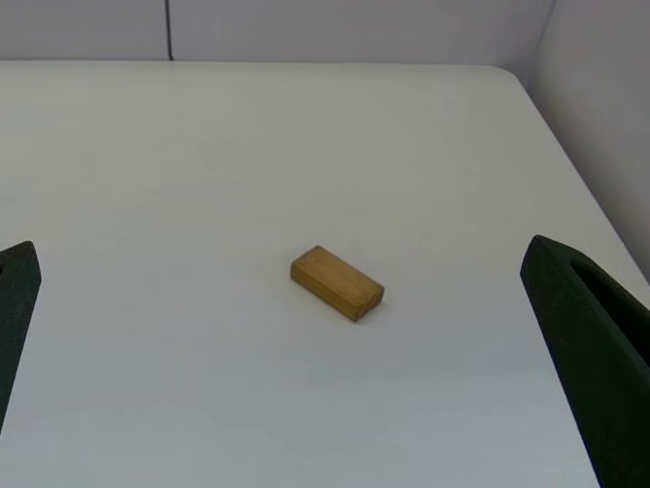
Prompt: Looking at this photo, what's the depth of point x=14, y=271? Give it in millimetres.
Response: 103 millimetres.

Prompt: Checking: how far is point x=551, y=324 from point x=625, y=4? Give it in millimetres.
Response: 534 millimetres.

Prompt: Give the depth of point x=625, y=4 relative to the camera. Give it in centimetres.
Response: 56.9 centimetres.

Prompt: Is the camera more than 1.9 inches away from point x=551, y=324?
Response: Yes.

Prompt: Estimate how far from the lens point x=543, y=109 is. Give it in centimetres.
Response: 70.5 centimetres.

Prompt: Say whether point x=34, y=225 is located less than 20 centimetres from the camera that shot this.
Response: No.

